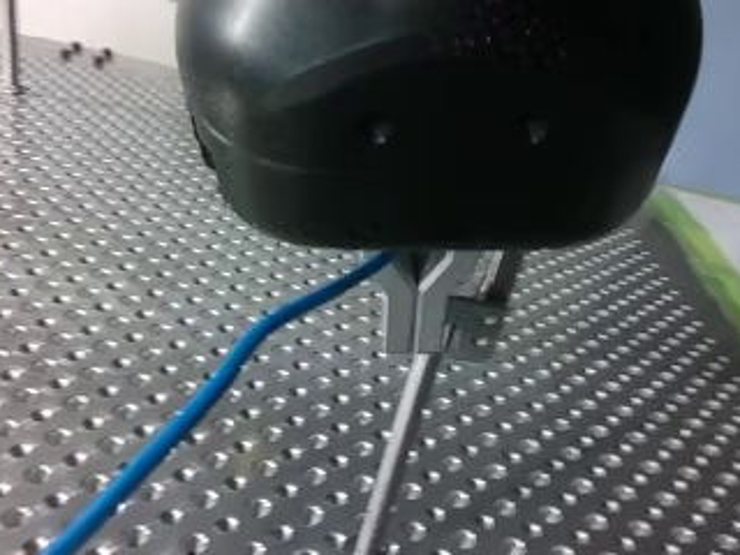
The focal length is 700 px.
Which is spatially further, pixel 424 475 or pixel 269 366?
pixel 269 366

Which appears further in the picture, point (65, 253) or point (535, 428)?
point (65, 253)

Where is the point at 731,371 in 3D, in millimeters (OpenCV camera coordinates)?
(220, 57, 431)

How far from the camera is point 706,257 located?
587mm

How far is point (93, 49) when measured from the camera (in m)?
0.703

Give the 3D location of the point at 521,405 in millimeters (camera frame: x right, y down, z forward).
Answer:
(76, 65, 352)

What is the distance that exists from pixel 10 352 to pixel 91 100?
0.338m

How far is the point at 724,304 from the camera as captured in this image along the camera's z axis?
515 mm

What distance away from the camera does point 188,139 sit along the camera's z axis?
557 mm

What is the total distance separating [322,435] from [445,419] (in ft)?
0.206

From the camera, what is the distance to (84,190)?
44.8cm

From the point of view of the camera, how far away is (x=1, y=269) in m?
0.355

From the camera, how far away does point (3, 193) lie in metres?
0.422

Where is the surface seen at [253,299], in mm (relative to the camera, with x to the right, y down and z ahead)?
(-64, 12, 384)

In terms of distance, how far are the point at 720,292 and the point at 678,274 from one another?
0.032 m

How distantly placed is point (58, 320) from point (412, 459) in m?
0.178

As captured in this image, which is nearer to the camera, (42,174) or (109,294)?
(109,294)

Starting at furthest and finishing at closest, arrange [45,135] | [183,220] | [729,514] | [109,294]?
[45,135], [183,220], [109,294], [729,514]

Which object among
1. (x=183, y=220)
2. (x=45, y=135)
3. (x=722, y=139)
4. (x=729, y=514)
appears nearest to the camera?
(x=729, y=514)

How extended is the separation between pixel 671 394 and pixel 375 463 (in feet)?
0.637

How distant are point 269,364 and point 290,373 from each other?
1.1cm

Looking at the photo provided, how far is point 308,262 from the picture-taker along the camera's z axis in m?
0.431

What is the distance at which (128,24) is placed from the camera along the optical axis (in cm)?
72.4
